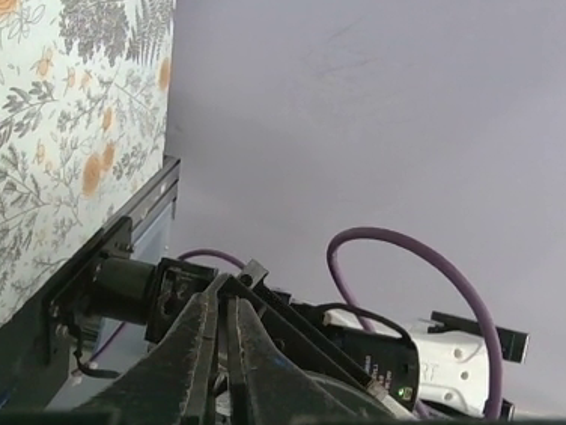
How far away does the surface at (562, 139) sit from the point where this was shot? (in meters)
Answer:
Approx. 0.748 metres
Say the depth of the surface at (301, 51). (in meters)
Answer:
Approx. 0.746 metres
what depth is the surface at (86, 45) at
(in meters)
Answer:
Approx. 0.467 metres
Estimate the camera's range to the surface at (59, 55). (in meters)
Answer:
Approx. 0.424 metres
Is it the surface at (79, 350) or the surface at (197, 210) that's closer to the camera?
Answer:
The surface at (79, 350)
